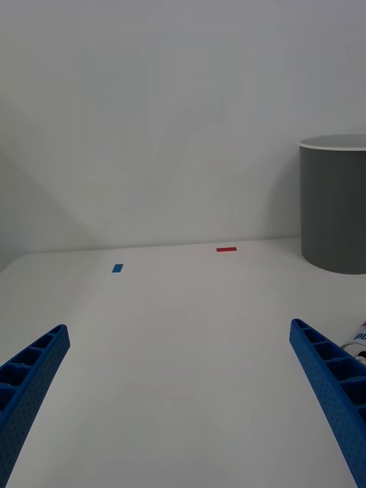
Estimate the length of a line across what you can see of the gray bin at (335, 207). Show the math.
True span: about 27.8 cm
Edges: (332, 136), (332, 271)
Apparent span = 271 - 136 = 135 px
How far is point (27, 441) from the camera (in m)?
0.31
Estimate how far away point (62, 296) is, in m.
0.57
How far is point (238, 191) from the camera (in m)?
0.68
